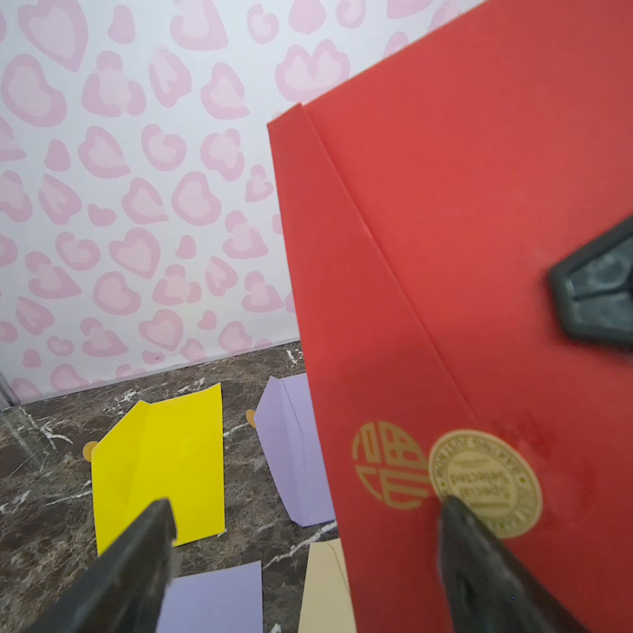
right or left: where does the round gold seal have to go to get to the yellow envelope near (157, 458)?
Left.
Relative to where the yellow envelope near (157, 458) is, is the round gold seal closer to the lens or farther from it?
Closer.
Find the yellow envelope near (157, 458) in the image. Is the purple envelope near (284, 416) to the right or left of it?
Right.
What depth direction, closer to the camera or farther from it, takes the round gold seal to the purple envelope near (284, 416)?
Farther.
